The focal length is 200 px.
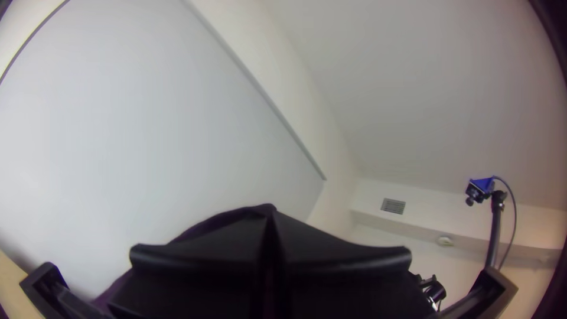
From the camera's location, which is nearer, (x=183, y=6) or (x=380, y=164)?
(x=183, y=6)

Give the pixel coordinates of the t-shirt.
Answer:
(221, 220)

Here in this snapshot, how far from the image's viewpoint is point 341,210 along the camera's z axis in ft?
5.31

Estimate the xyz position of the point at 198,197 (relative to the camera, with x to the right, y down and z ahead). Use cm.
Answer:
(-29.9, 14.5, 82.2)

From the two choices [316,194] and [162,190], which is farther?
[316,194]

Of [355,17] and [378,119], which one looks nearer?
[355,17]

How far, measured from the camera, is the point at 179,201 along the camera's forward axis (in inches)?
30.16

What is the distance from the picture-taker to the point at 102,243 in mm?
549

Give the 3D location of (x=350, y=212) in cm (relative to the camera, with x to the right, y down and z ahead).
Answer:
(75.7, 45.6, 175.6)

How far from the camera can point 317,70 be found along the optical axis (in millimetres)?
1092

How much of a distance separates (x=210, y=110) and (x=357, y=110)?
0.90 meters

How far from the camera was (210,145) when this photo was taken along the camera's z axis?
0.83m

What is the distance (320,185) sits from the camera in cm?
136.9

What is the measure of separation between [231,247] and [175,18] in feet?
3.05

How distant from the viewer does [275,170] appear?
1.09 meters

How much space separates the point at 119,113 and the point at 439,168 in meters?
1.92

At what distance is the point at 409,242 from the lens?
165.5 centimetres

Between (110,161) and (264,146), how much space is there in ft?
2.33
